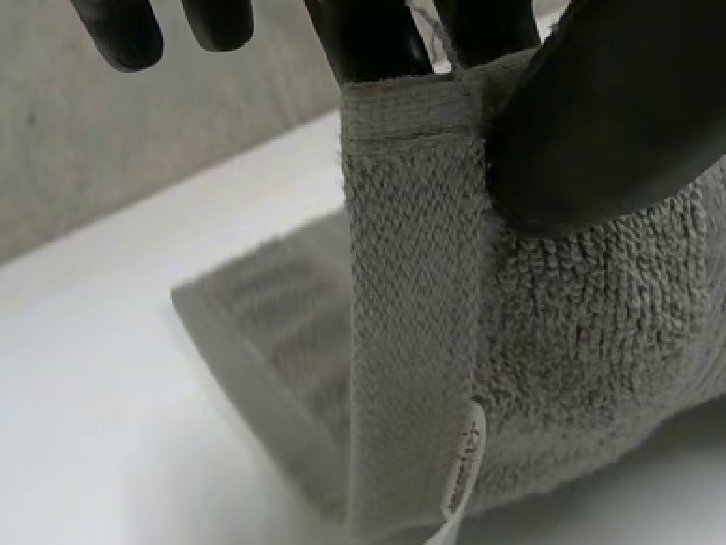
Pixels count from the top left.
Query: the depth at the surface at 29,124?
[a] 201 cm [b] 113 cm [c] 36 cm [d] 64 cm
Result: [d]
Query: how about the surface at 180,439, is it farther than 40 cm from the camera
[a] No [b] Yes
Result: [a]
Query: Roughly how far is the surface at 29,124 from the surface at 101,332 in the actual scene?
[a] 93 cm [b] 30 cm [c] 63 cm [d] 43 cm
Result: [b]
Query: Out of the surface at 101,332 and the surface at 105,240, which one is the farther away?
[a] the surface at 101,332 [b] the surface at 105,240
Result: [b]
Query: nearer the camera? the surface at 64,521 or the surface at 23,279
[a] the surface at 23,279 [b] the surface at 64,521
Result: [b]
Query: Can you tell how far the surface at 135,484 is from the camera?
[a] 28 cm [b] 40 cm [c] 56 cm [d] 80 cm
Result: [a]
